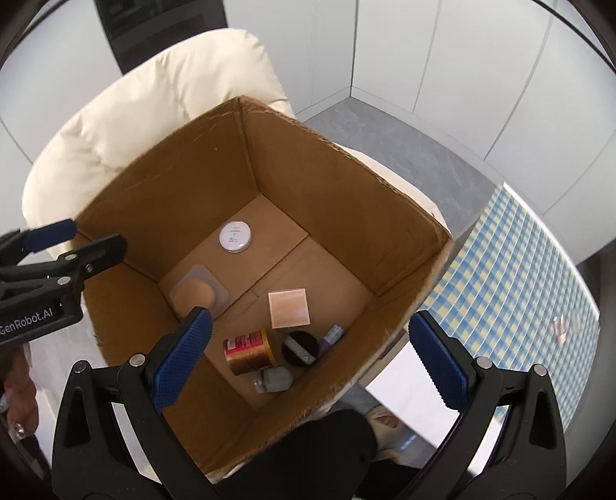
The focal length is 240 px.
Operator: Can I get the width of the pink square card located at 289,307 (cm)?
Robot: 5.2 cm
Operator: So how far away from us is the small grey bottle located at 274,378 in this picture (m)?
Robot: 0.295 m
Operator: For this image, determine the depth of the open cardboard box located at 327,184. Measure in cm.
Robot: 25.7 cm
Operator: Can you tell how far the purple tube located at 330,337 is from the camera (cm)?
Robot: 31.8 cm
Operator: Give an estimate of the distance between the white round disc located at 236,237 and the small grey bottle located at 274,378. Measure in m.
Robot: 0.233 m
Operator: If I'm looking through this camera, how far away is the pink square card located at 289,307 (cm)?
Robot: 30.8 cm
